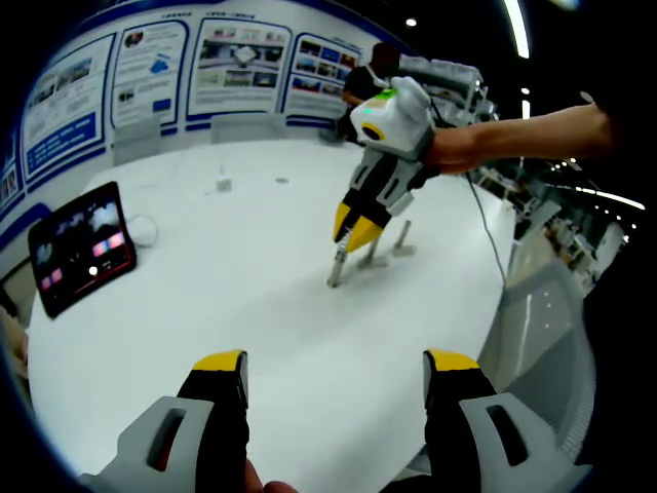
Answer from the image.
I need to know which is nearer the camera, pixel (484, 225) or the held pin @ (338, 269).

the held pin @ (338, 269)

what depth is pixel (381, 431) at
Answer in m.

0.155 m

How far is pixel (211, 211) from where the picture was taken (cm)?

39.4 cm

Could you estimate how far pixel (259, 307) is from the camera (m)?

0.250 m

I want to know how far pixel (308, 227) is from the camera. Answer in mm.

410 mm

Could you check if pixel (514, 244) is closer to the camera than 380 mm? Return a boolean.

false

